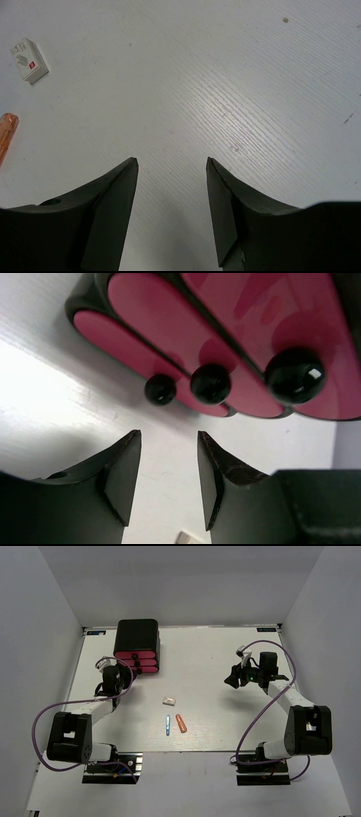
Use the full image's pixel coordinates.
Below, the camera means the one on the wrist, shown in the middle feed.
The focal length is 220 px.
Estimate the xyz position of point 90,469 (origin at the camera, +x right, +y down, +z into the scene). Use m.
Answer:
(-0.031, 0.022, 0.080)

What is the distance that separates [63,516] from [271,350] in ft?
0.41

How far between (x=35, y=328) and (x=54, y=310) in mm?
23

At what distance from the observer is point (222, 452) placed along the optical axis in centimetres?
10.1

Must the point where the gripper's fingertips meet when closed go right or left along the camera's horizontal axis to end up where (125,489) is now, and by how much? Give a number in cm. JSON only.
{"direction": "left", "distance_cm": 2.0}

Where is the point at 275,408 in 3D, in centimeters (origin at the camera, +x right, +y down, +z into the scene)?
(8.8, -0.2, 19.6)

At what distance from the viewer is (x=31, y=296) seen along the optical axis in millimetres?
168

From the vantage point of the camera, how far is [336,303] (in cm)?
9.1

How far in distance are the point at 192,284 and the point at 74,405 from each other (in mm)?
140

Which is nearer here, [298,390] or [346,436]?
[298,390]

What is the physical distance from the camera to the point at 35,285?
0.557 feet

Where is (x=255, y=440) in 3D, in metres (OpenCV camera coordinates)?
(0.142, 0.053, 0.394)

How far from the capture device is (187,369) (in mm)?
180

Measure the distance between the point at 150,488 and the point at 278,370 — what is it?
18.3 cm

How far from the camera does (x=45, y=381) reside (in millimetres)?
174

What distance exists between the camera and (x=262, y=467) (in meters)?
0.41

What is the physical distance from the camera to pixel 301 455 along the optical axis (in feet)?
1.78

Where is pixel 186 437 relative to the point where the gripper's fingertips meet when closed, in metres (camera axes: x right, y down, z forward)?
(0.018, 0.017, 0.130)

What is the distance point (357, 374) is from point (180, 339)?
0.11 meters

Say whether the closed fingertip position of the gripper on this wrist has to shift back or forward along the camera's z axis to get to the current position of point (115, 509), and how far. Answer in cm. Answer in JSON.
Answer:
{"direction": "back", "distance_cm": 5.8}

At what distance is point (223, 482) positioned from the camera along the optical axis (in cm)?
7.1

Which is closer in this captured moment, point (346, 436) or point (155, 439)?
point (155, 439)

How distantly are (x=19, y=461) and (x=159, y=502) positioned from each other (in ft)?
0.48

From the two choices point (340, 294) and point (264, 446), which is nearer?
point (340, 294)

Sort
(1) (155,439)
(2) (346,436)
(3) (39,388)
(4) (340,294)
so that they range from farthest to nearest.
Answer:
1. (2) (346,436)
2. (1) (155,439)
3. (3) (39,388)
4. (4) (340,294)

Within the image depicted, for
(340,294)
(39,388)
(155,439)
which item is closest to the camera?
(340,294)

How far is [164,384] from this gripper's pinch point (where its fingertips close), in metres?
0.07
